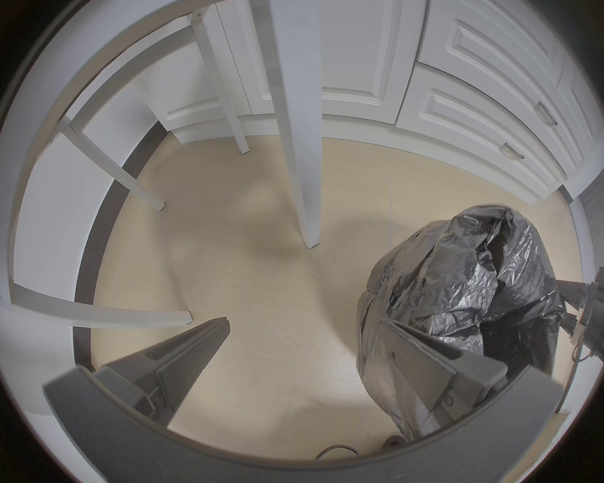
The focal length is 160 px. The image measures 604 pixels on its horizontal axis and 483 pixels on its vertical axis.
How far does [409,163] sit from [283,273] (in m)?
0.466

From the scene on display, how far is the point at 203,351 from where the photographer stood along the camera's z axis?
6.4 cm

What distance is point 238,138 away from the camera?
40.3 centimetres

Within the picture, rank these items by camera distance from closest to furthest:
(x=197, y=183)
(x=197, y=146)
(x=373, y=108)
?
1. (x=373, y=108)
2. (x=197, y=183)
3. (x=197, y=146)

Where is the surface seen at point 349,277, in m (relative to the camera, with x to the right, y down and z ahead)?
(0.095, 0.072, 0.312)

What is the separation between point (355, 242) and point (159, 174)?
74.2 centimetres

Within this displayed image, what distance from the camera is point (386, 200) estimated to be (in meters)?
0.362

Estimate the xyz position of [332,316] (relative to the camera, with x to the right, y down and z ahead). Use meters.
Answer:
(0.059, 0.143, 0.291)

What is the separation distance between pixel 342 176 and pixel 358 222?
13.4 centimetres

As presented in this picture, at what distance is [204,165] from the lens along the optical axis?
1.512 ft

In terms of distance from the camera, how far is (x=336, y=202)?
0.370m

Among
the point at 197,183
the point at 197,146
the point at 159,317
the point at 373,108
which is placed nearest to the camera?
the point at 159,317

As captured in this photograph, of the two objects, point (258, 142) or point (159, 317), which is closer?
point (159, 317)

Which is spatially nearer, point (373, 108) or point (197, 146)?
point (373, 108)

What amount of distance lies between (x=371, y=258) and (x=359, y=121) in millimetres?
366

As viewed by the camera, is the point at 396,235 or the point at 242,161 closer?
the point at 396,235

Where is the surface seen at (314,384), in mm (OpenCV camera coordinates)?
(25, 274, 249)

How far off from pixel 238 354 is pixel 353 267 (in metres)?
0.296

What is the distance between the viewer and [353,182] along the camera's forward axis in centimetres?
38.5

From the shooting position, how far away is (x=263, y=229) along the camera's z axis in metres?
0.364

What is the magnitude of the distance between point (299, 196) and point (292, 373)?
315 millimetres

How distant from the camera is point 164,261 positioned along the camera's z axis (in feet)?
1.179

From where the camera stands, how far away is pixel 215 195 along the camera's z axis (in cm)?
41.1
